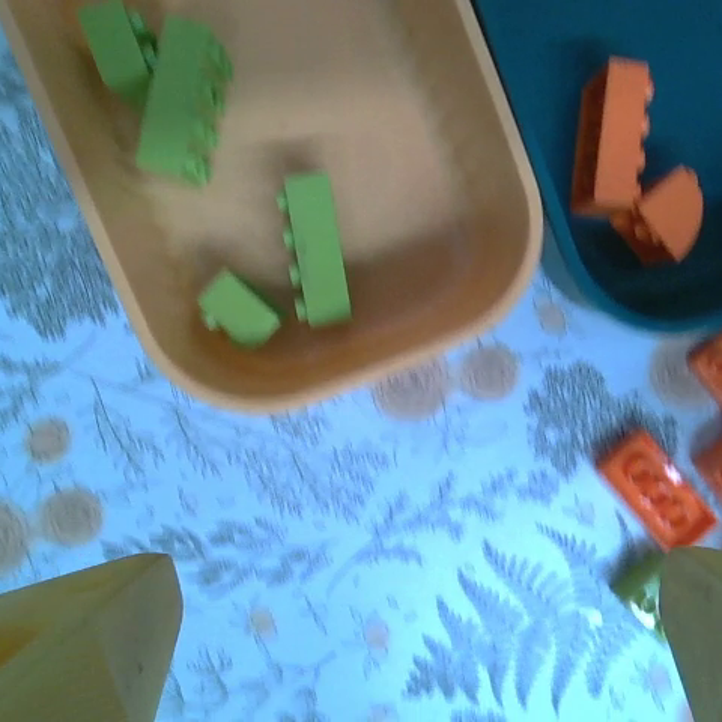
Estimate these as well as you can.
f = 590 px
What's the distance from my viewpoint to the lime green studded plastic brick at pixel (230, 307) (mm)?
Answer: That's 251 mm.
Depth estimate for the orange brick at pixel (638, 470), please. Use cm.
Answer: I'd say 29.9 cm.
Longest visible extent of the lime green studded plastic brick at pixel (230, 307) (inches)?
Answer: It measures roughly 1.4 in.
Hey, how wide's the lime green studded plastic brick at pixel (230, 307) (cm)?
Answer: About 2.1 cm across.
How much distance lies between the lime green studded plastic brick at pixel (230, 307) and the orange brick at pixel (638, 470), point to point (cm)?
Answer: Just about 21.5 cm.
